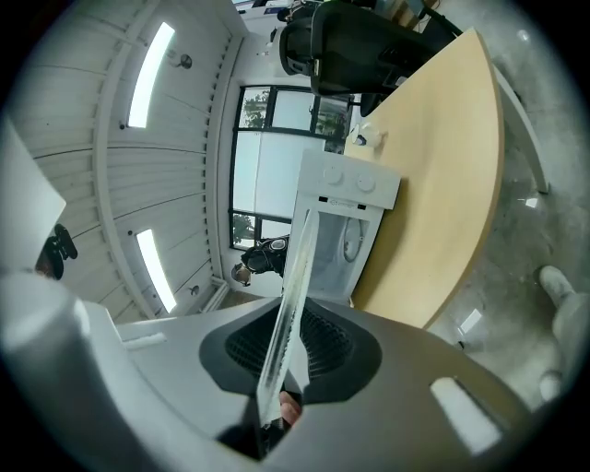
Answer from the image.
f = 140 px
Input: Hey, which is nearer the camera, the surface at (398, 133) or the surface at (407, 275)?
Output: surface at (407, 275)
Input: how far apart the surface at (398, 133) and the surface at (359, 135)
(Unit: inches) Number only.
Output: 5.2
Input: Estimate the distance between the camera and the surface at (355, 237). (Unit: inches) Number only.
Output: 18.1
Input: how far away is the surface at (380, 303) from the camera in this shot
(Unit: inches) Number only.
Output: 11.8
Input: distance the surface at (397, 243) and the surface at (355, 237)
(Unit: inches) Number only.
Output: 7.2
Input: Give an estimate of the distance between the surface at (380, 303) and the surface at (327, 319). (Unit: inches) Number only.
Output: 12.9
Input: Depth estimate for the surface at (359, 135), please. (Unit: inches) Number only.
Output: 15.0
